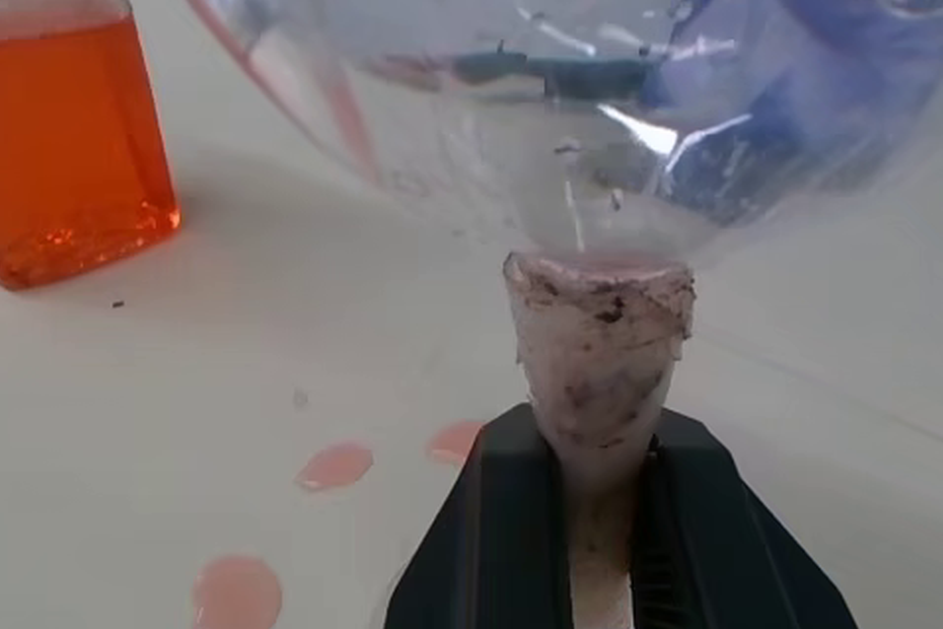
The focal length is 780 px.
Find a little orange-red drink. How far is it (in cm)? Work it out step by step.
Position in the image: (32, 133)
Opposite edges: (6, 40), (60, 278)
Size in the image = sqrt((60 - 6)^2 + (278 - 40)^2) = 244 px
Real size ≈ 6.8 cm
Depth = focal length * real size / size in the image = 780 * 6.8 / 244 = 21.7 cm
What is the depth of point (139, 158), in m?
0.232
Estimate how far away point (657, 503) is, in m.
0.073
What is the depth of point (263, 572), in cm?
15.5
